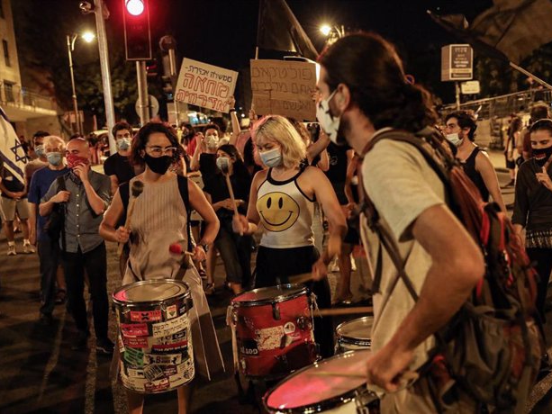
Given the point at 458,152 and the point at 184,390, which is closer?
the point at 184,390

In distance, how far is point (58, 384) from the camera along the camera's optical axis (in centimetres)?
515

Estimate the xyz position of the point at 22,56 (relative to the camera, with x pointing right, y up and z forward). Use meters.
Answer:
(-20.69, 12.34, 47.74)

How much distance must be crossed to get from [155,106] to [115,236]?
9581 mm

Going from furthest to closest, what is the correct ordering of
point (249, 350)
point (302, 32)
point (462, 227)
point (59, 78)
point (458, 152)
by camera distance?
point (59, 78)
point (302, 32)
point (458, 152)
point (249, 350)
point (462, 227)

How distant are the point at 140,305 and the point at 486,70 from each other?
152 feet

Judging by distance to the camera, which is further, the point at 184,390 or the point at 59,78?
the point at 59,78

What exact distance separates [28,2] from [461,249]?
53.3 meters

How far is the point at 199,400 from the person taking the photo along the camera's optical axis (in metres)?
4.68

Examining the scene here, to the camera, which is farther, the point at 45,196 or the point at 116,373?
the point at 45,196

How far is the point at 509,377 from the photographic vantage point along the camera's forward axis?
169cm

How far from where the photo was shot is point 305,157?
4393 mm

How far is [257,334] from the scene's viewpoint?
3.50 meters

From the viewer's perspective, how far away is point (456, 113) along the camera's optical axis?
611 cm

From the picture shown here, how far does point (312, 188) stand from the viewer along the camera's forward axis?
4135mm

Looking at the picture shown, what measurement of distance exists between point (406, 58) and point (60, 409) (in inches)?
153

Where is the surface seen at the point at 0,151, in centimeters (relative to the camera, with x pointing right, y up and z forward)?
(-393, 79, 833)

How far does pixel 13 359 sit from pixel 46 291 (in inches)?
49.6

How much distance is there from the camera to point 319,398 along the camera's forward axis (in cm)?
216

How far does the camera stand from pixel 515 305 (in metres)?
1.69

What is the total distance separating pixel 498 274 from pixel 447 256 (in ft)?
0.97

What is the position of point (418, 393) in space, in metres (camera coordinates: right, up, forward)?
(0.43, -0.56, 1.74)

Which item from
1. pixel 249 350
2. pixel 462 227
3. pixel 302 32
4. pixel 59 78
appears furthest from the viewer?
pixel 59 78
